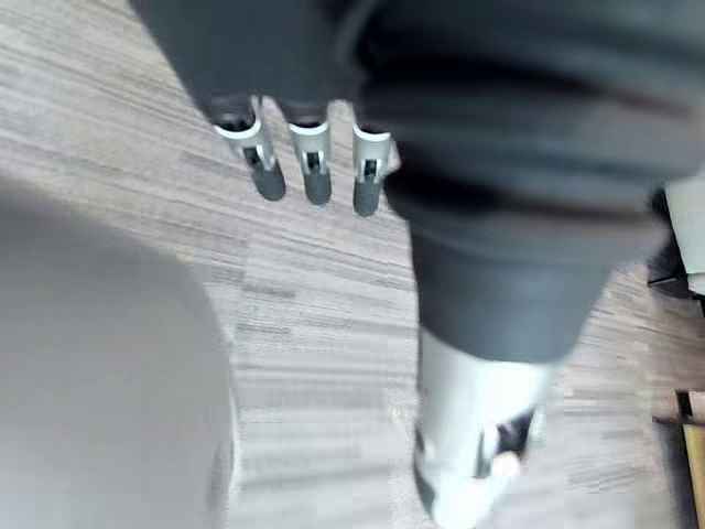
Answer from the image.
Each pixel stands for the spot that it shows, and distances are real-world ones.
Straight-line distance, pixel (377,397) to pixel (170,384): 487 mm.
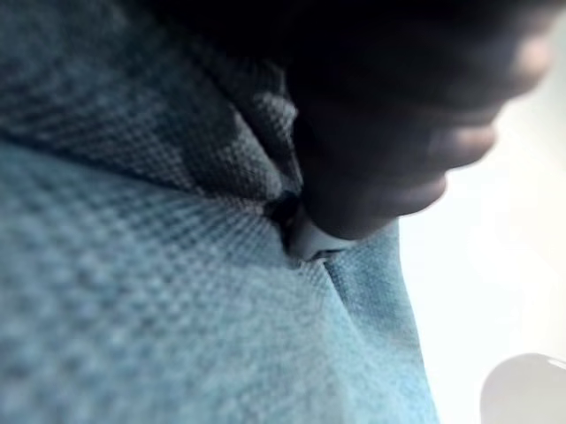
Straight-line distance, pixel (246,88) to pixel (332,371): 93 mm.
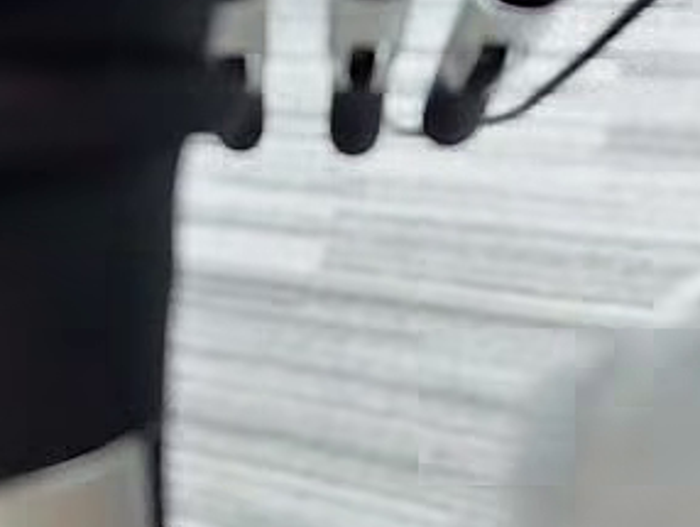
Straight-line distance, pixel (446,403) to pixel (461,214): 171 mm.
